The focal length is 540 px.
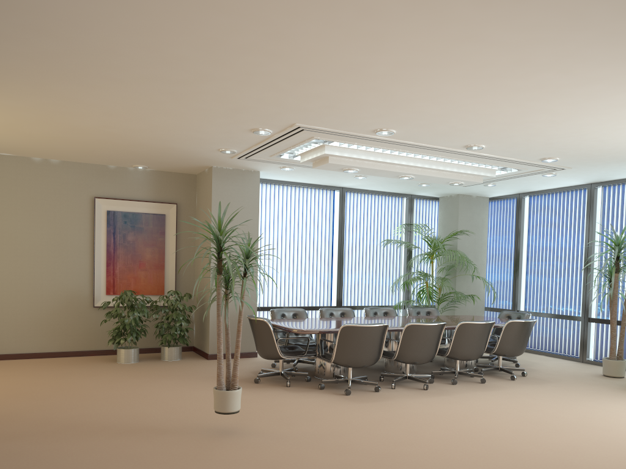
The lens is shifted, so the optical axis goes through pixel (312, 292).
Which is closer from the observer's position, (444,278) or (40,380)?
(40,380)

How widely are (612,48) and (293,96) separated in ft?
8.34

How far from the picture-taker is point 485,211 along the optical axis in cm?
1101

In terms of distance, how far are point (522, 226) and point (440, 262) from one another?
180 centimetres

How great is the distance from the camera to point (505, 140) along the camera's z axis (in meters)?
6.31

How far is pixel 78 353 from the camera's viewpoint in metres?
8.49

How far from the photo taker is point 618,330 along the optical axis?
873 cm

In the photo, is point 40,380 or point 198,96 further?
point 40,380

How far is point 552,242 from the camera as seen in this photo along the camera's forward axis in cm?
992

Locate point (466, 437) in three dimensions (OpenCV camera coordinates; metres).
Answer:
(1.38, 1.32, 4.86)

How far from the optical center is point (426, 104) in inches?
198

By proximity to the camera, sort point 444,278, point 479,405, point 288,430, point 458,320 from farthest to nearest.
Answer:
point 444,278, point 458,320, point 479,405, point 288,430

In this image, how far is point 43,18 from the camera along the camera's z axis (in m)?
3.45

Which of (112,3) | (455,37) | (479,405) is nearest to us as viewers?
(112,3)

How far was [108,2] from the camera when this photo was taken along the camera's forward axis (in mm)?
3213

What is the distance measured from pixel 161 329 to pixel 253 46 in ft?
17.7

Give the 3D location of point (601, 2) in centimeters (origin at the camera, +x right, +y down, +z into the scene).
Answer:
(164, -165, 306)

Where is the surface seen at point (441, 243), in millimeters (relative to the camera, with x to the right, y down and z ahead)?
(2307, -862, 9709)

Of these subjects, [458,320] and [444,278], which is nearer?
[458,320]

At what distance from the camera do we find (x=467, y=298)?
10248mm

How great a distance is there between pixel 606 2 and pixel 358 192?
24.3 feet

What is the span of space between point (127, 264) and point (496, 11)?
275 inches

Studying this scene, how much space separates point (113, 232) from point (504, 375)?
640 cm
